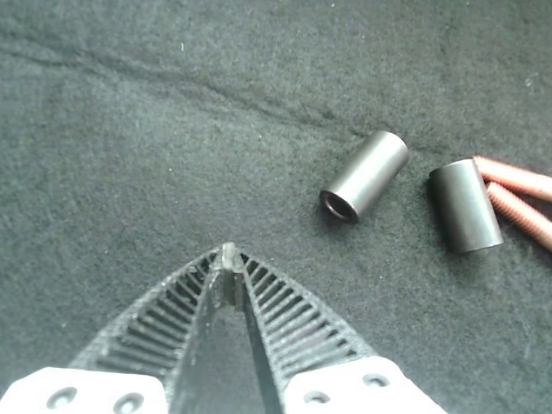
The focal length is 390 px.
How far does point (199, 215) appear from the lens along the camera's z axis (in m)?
0.14

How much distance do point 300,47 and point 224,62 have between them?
3.4 centimetres

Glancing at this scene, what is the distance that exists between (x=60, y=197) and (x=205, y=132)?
55mm

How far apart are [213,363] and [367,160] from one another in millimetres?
85

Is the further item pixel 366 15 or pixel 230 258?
pixel 366 15

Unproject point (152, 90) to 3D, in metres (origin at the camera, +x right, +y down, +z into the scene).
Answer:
(-0.047, -0.045, 0.152)

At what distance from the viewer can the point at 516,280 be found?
148 millimetres

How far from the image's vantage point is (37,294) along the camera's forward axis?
12.8 cm

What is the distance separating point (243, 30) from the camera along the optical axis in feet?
0.54

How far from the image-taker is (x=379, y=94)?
16.6cm

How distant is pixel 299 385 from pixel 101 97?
129 millimetres

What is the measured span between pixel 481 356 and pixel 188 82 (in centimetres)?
14.7

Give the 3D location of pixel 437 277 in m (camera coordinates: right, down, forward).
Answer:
(0.059, 0.026, 0.145)

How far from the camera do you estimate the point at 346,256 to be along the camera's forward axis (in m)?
0.14

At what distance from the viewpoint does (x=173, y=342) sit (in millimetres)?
87

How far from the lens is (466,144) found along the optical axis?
0.16 meters

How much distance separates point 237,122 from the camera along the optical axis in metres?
0.15

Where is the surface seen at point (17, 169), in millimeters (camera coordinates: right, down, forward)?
(-90, -13, 138)

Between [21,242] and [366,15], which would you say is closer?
[21,242]

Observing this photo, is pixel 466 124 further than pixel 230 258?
Yes

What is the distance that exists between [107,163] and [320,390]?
0.360 ft
